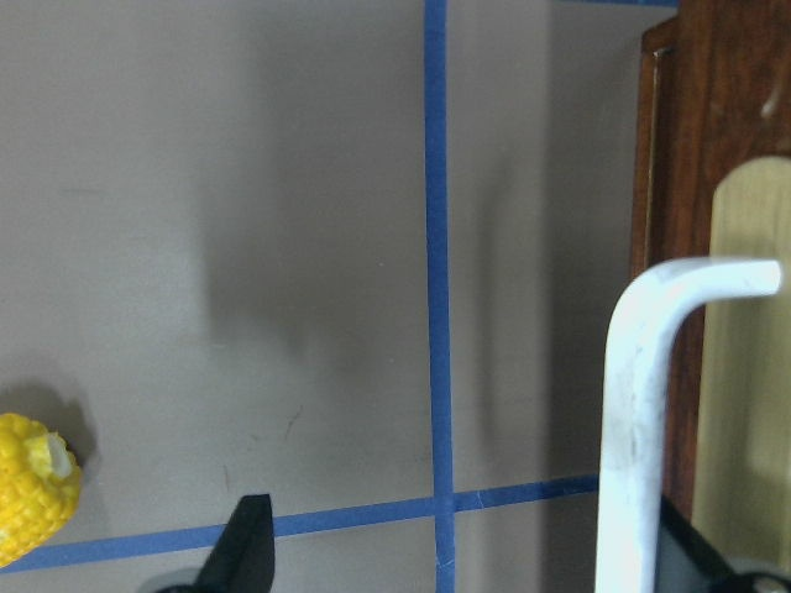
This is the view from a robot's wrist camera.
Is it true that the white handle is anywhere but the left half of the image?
Yes.
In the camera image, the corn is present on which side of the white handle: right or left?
Left.
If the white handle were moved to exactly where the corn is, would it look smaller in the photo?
Yes.
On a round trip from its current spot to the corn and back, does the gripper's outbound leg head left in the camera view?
Yes.
